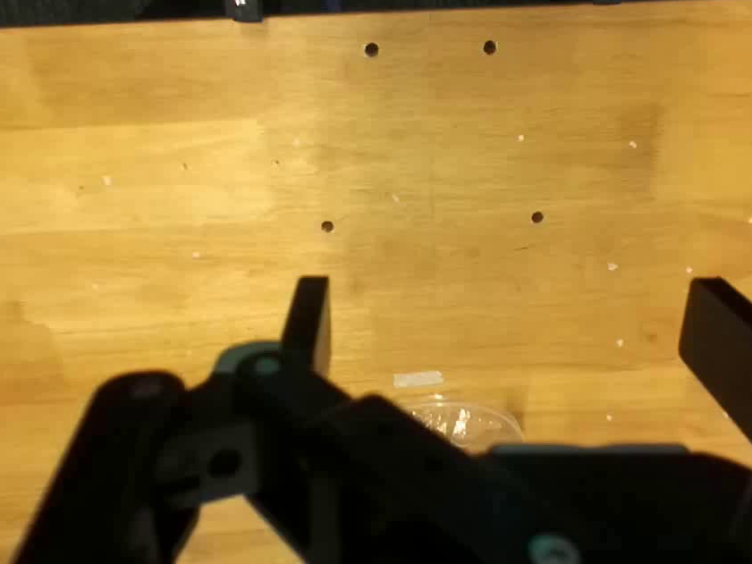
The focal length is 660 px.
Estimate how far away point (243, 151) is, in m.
0.48
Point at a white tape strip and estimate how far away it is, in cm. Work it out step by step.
Pixel: (418, 378)
Opposite edges: (392, 382), (443, 377)
Size in the image = sqrt((443 - 392)**2 + (382 - 377)**2) = 51 px
Actual size ~ 4.3 cm
Depth = focal length * actual size / size in the image = 660 * 4.3 / 51 = 55.6 cm
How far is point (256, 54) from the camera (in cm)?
45.6
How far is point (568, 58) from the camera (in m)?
0.46
